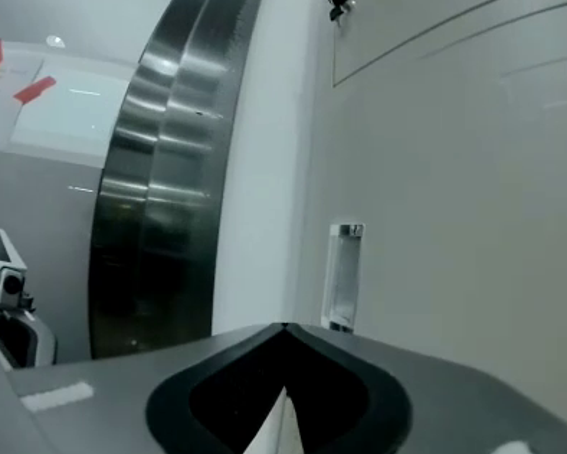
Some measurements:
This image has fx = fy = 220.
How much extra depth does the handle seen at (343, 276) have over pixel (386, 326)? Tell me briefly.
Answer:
Behind pixel (386, 326), at a greater camera distance, sits the handle seen at (343, 276), by 1.8 in.
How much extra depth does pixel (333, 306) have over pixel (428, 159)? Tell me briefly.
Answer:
Behind pixel (428, 159), at a greater camera distance, sits pixel (333, 306), by 2.7 in.
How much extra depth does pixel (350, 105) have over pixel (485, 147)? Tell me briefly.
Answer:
Behind pixel (485, 147), at a greater camera distance, sits pixel (350, 105), by 4.4 in.
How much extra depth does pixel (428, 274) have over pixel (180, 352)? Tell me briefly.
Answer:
Behind pixel (180, 352), at a greater camera distance, sits pixel (428, 274), by 2.6 in.
